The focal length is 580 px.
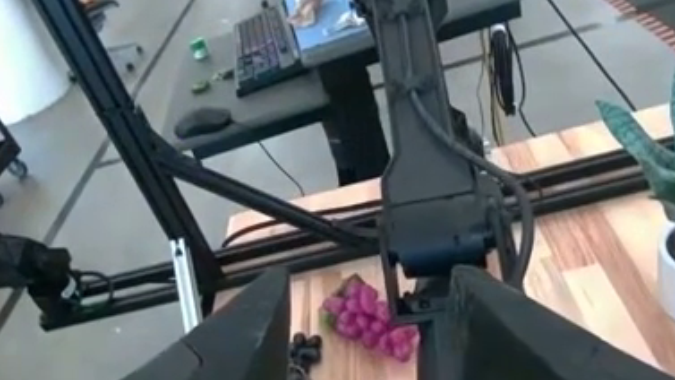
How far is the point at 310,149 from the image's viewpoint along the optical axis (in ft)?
8.213

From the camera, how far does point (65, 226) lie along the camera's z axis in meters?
2.964

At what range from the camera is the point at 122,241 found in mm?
2688

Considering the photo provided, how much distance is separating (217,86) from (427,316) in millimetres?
1030

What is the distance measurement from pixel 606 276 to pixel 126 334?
187.9cm

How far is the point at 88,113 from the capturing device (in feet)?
14.070

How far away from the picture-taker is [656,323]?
600 mm

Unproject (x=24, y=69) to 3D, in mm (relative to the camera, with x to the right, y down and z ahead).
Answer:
(-2354, -907, 4240)

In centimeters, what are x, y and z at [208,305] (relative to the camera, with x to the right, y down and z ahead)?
(-18.5, 16.5, 82.2)

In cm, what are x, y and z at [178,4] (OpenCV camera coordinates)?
(-138.7, -160.6, 497.3)

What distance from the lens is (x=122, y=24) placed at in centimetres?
495.1

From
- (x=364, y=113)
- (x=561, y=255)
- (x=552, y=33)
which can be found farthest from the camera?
(x=552, y=33)

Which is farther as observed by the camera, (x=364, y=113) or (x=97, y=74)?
(x=364, y=113)

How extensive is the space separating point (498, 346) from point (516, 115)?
5.454 ft

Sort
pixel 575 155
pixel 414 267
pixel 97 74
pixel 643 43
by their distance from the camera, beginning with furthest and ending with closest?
pixel 643 43 → pixel 575 155 → pixel 97 74 → pixel 414 267

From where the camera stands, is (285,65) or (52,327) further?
(285,65)

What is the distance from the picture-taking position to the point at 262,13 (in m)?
1.544

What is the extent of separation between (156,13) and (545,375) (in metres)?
5.377

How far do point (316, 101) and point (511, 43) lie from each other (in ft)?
2.359

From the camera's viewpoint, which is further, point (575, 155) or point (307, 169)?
point (307, 169)

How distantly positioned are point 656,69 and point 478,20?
5.997 feet

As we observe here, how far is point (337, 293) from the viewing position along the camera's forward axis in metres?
0.719

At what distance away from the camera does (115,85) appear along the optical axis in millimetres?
656
